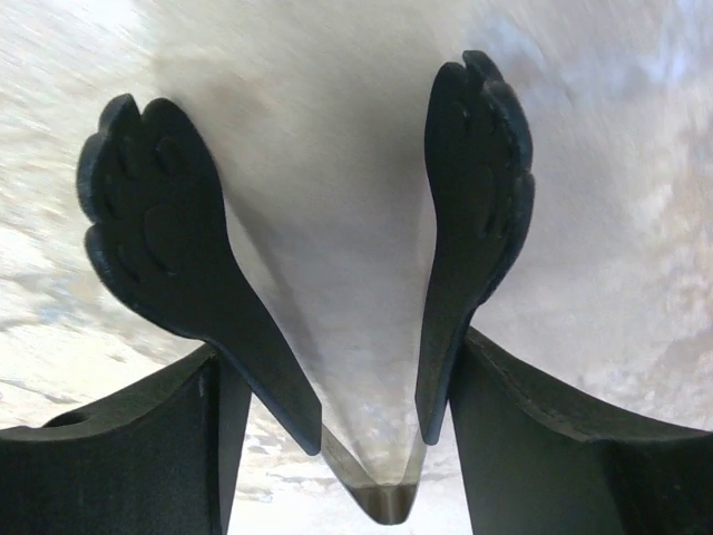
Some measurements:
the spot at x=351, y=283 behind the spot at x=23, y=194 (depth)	0.03 m.
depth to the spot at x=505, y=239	0.08 m.
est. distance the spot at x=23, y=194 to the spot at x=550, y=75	0.12 m.
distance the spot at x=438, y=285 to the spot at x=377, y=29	0.05 m.
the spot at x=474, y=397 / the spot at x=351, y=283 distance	0.05 m.
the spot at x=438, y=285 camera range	0.11 m.
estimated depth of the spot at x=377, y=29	0.09 m.
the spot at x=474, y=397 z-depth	0.11 m.
